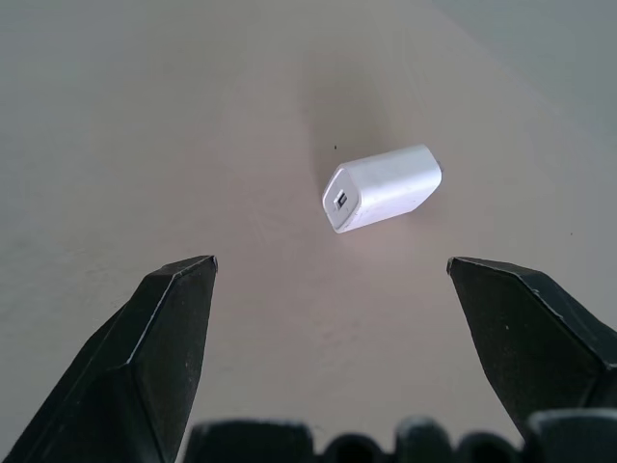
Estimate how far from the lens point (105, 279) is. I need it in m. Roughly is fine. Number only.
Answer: 0.17
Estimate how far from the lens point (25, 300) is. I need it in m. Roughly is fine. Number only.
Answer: 0.15
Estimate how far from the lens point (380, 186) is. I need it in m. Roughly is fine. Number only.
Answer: 0.18
